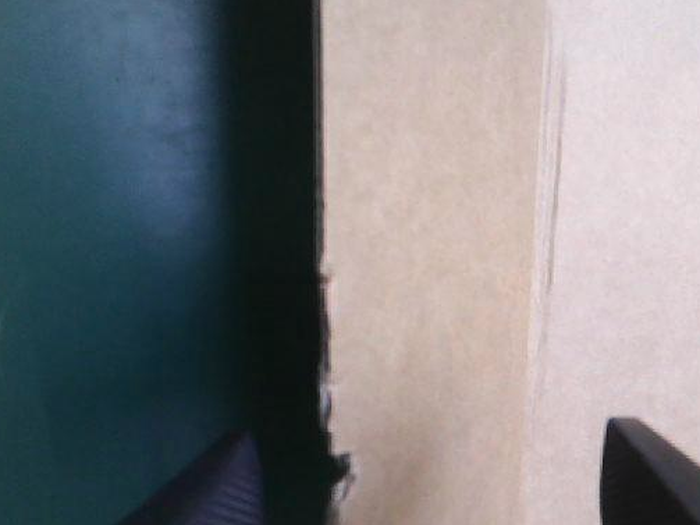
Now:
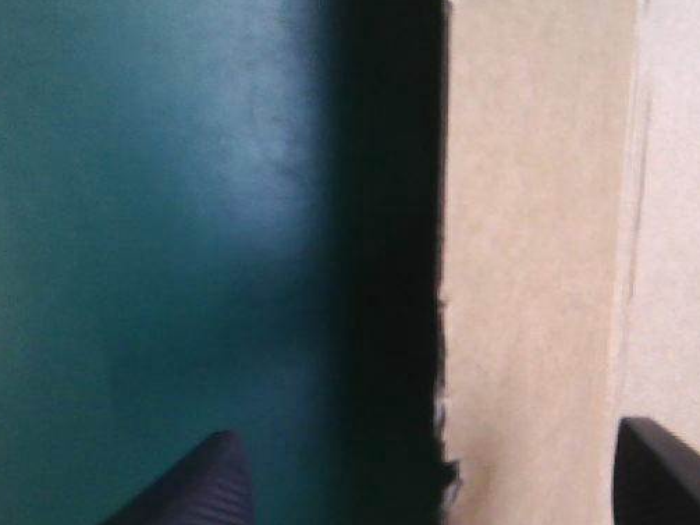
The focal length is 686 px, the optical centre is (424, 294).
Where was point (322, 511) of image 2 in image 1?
hidden
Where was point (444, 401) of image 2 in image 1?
[330, 388]
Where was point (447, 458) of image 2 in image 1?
[335, 451]
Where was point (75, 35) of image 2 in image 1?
out of view
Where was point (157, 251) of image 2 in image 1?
[15, 230]
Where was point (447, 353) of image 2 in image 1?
[332, 333]
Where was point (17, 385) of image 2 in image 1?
out of view
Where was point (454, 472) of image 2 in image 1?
[344, 467]
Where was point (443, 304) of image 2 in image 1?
[325, 278]
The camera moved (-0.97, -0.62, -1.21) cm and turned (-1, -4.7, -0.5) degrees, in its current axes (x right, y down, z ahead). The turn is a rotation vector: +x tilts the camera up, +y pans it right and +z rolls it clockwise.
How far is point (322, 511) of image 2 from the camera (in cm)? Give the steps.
Same point in image 1: hidden, so can't triangulate
Estimated depth ~ 18.8 cm
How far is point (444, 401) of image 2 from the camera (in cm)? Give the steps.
Same point in image 1: (330, 388)
Lens distortion: small
With the camera's turn undone = (330, 388) rotated by (1, 4.7, 0.5) degrees = (386, 375)
Shift in x = 386 - 444 = -58 px
Pixels from centre = 386 - 424 = -38 px
Depth = (focal length * move right - pixels from centre * move ahead) / shift = (686 * (-0.97) - (-38) * (-1.21)) / (-58) = (-665.42 - 45.98) / (-58) = -711.4 / (-58) = 12.3 cm
